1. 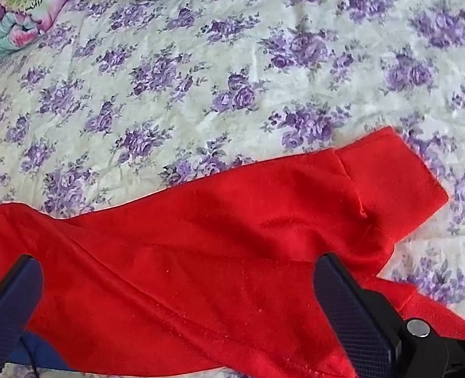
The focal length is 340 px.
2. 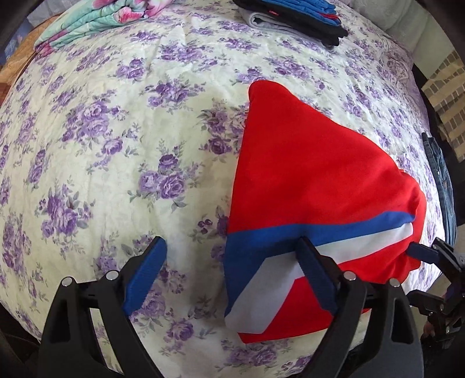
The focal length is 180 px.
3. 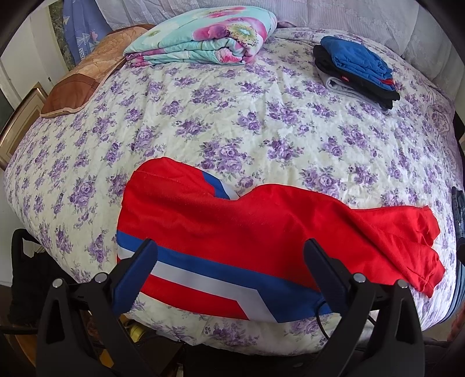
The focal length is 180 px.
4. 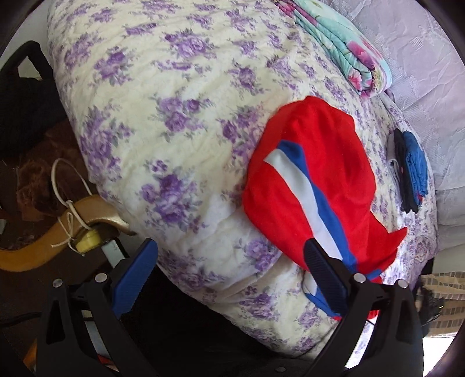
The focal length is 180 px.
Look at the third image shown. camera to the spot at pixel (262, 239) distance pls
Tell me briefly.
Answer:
Somewhere near 18.1 cm.
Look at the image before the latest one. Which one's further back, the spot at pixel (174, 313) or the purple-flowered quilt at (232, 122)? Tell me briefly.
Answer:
That's the purple-flowered quilt at (232, 122).
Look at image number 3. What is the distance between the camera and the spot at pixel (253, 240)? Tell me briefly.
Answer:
Roughly 18.0 cm.
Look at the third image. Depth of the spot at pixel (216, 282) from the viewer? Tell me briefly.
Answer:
17.1 cm from the camera.
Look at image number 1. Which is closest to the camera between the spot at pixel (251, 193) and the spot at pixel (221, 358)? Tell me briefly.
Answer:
The spot at pixel (221, 358) is closer.
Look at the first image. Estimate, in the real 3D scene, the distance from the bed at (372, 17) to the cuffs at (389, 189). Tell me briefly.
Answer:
approx 19.5 cm
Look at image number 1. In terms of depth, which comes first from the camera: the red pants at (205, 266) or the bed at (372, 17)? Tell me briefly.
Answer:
The red pants is nearer.
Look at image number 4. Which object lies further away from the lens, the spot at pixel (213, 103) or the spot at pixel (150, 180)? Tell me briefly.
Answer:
The spot at pixel (213, 103) is further.
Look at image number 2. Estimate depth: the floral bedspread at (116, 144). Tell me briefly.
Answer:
It's roughly 13.1 cm from the lens.
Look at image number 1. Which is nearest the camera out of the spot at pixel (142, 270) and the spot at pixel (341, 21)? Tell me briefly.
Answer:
Closer: the spot at pixel (142, 270)
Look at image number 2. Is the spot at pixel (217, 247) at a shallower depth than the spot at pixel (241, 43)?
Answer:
yep
